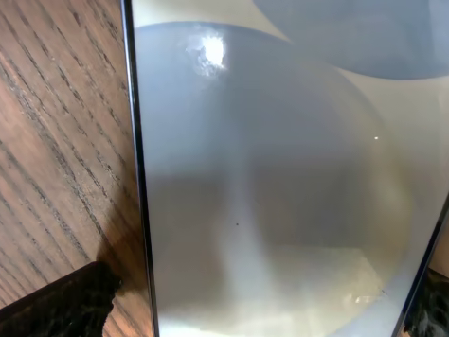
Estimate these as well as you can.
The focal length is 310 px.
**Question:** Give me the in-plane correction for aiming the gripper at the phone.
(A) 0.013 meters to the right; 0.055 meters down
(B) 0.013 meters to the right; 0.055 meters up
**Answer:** (B)

